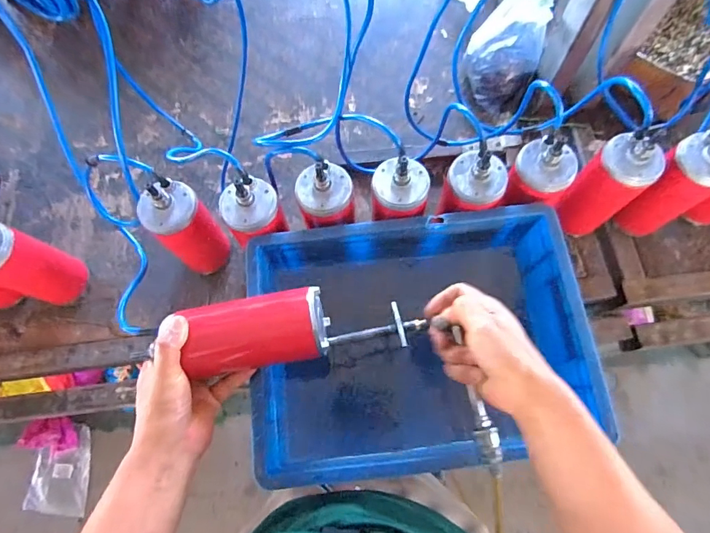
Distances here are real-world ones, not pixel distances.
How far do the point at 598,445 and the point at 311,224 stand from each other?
1.341 ft

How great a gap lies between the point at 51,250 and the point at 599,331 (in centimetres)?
82.9

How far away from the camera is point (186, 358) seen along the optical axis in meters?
0.434

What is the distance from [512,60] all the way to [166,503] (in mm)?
787

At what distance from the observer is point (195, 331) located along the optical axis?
0.440 m

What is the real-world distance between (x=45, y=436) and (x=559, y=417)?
147.1cm

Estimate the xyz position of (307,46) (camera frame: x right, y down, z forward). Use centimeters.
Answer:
(-9.3, -43.1, 82.7)

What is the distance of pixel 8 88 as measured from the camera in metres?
0.792

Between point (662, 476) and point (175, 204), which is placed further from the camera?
point (662, 476)

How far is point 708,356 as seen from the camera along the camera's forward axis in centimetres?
132.3

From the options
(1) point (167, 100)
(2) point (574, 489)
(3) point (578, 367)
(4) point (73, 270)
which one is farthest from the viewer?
(1) point (167, 100)

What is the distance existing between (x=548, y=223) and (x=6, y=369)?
32.28 inches

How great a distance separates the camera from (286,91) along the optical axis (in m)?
0.795

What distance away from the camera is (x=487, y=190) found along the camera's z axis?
52.8 cm

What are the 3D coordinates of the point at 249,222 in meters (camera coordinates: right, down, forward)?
(-0.133, -0.055, 0.531)

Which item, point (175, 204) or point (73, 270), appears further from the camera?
point (73, 270)

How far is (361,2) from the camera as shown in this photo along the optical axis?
2.849ft

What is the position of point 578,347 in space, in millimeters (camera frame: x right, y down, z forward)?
(265, 96, 499)

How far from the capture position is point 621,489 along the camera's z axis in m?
0.344

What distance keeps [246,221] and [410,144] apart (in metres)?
0.361

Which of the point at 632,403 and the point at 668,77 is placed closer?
the point at 668,77

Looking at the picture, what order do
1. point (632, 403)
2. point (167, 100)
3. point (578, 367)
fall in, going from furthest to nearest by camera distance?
point (632, 403), point (167, 100), point (578, 367)

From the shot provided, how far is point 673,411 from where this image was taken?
1242 mm
